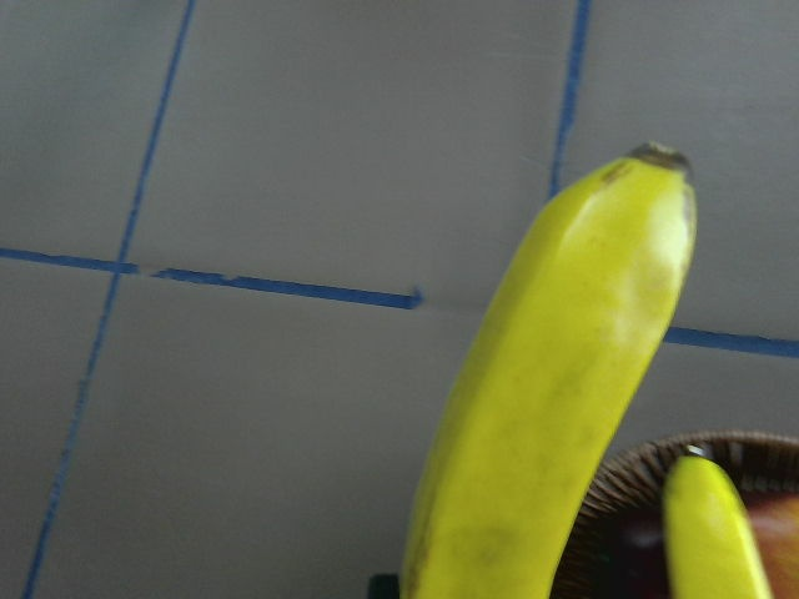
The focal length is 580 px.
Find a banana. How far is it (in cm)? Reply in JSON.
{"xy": [581, 311], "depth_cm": 11.9}
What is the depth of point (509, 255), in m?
0.412
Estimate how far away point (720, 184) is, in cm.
37.2
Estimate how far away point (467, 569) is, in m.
0.123
